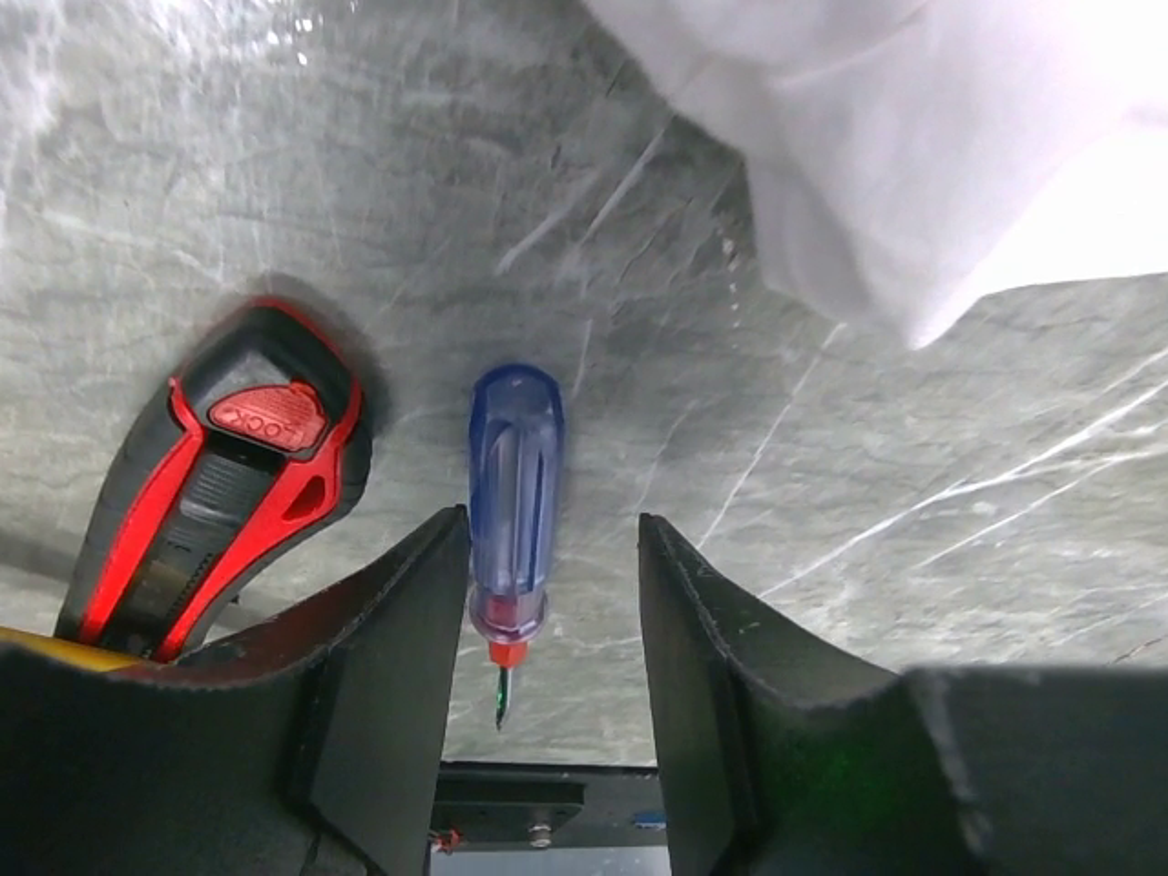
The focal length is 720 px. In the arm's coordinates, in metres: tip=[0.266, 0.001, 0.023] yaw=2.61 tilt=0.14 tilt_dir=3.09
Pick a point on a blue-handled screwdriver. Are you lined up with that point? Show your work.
Blue-handled screwdriver: pixel (517, 484)
Spot straight below the gripper: (551, 510)
Offset right in the image ≈ -0.007 m
Offset up in the image ≈ 0.010 m
Image right, in the arm's axes = (cos(yaw), sin(yaw)) = (cos(2.61), sin(2.61)) = (-0.862, 0.507)
Image up, in the arm's axes = (-sin(yaw), cos(yaw)) = (-0.507, -0.862)
Move = offset right × image right + offset up × image up = -0.007 × (-0.862, 0.507) + 0.010 × (-0.507, -0.862) = (0.001, -0.012) m
Goal = tip + move = (0.266, 0.001) + (0.001, -0.012) = (0.267, -0.011) m
Length of the move = √(0.001² + (-0.012)²) = 0.012 m
Lined up (within 0.02 m)? 0.012 < 0.02, so yes
